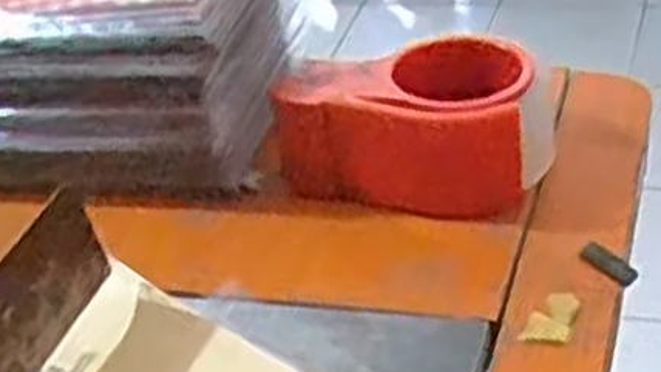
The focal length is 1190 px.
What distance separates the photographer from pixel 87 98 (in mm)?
653

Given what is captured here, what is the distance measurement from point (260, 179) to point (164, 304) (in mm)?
105

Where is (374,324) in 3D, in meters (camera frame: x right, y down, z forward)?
(0.021, 0.065, 0.555)

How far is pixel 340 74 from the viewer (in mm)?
636

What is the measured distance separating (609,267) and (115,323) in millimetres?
241

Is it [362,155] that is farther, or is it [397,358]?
[362,155]

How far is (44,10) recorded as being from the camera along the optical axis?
0.653 m

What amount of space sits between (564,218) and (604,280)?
2.26 inches

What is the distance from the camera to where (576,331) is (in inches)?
21.40

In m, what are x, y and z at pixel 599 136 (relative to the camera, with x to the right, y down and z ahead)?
(0.151, -0.028, 0.656)

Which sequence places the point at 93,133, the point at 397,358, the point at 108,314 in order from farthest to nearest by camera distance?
the point at 93,133
the point at 108,314
the point at 397,358

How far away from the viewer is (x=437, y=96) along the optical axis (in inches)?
24.34

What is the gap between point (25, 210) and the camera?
0.651 m

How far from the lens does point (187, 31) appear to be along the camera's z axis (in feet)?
2.007

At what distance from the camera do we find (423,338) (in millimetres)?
546

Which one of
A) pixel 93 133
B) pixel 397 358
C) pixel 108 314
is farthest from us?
pixel 93 133

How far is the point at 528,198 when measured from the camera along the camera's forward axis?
0.608 m

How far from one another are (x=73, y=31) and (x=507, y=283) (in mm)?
266

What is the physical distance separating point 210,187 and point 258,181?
1.05 inches

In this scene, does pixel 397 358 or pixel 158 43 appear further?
pixel 158 43

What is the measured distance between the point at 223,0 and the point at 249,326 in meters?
0.176

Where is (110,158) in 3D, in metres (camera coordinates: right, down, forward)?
(-0.120, -0.015, 0.659)
